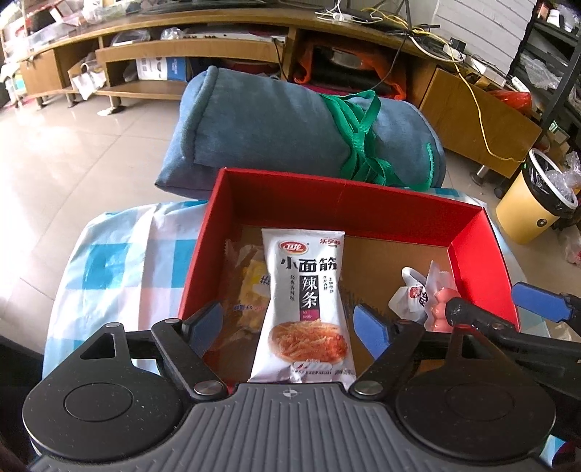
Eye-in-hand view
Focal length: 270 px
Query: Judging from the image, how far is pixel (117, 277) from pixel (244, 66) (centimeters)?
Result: Roughly 86.5 centimeters in a straight line.
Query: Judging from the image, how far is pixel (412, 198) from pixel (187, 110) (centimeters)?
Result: Roughly 24.4 centimeters in a straight line.
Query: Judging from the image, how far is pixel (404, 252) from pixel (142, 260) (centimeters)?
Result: Roughly 28.1 centimeters in a straight line.
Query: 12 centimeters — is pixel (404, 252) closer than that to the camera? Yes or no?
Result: no
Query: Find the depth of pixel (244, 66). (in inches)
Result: Close to 31.3 inches.
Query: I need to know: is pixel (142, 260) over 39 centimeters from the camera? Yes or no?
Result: no
